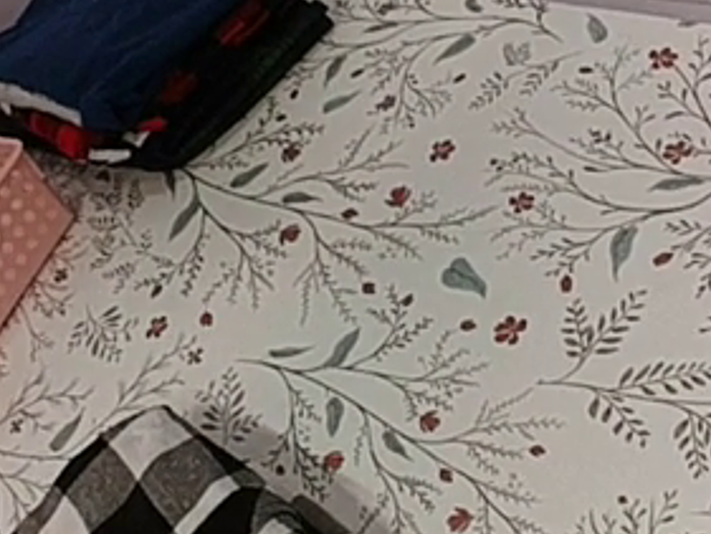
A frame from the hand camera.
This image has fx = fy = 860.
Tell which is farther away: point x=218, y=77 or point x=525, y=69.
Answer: Point x=218, y=77
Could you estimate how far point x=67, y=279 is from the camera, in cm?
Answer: 62.0 centimeters
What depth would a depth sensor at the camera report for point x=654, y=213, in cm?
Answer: 42.6 centimeters
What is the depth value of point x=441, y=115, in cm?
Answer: 54.1 centimeters
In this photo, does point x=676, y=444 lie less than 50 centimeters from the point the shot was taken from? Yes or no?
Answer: Yes
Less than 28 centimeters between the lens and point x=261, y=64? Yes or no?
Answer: No
